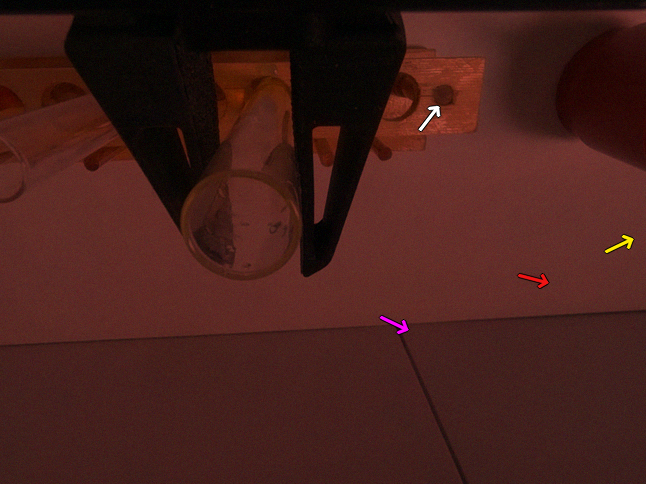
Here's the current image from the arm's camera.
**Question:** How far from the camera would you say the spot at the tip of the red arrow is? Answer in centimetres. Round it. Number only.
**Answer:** 39

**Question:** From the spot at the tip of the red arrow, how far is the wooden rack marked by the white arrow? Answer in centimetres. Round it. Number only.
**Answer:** 25

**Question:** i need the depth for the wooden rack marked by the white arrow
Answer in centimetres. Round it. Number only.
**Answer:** 21

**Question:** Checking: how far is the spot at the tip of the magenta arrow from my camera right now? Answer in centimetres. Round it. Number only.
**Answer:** 38

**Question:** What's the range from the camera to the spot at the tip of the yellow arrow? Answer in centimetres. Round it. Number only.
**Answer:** 38

